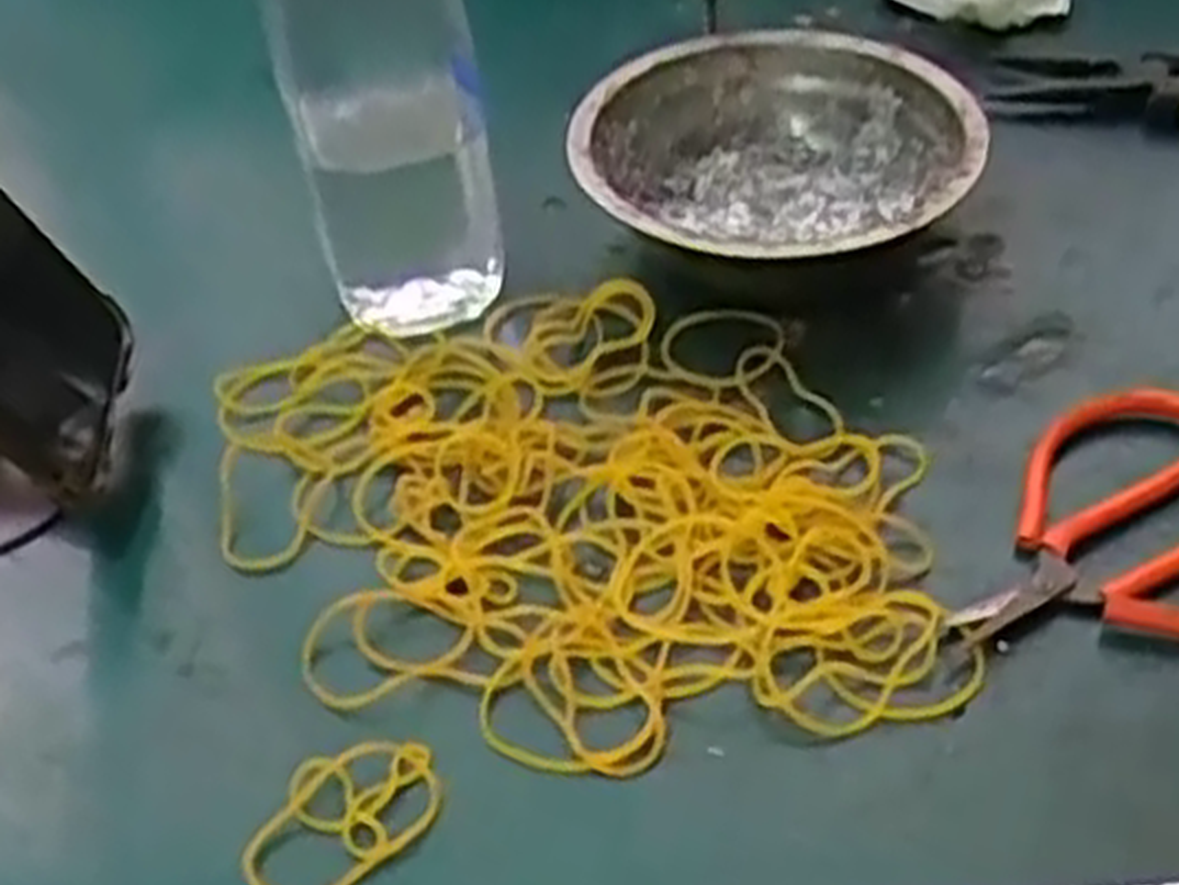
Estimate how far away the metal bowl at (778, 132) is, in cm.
45.0
